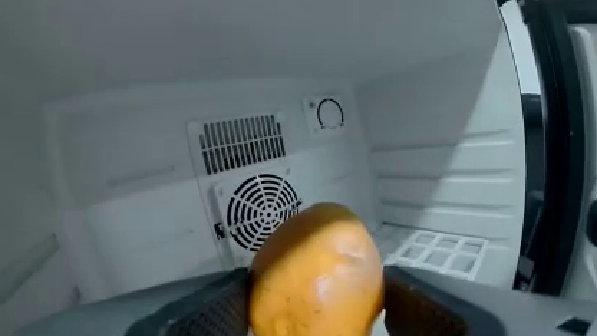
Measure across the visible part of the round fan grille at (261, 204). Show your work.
Actual span ≈ 7.8 cm
Opposite edges: (231, 234), (286, 181)
Span in pixels = sqrt((286 - 231)^2 + (234 - 181)^2) = 76 px
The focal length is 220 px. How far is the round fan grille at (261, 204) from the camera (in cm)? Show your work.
Distance = focal length * actual span / span in pixels = 220 * 7.8 / 76 = 22.6 cm
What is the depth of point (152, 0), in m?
0.06
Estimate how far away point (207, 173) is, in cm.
18.3
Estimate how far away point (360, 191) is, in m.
0.31
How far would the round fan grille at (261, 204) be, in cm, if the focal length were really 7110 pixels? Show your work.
Distance = focal length * actual span / span in pixels = 7110 * 7.8 / 76 = 729.7 cm
